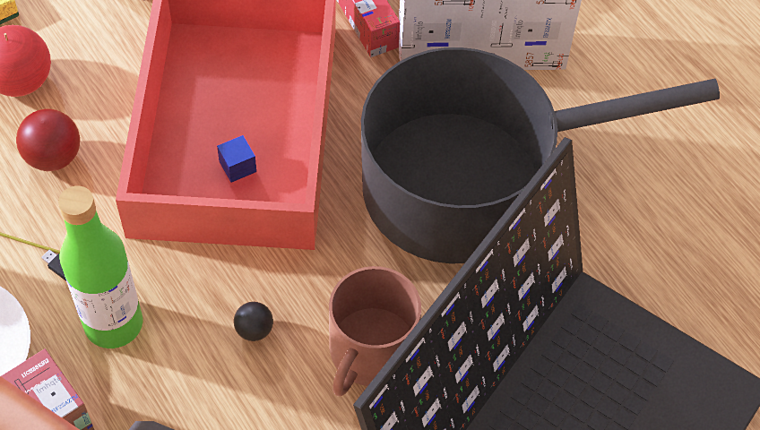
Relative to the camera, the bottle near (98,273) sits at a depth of 1.25 m.
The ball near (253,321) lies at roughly 1.35 m from the camera.
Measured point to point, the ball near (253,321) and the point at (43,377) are 0.21 m apart.
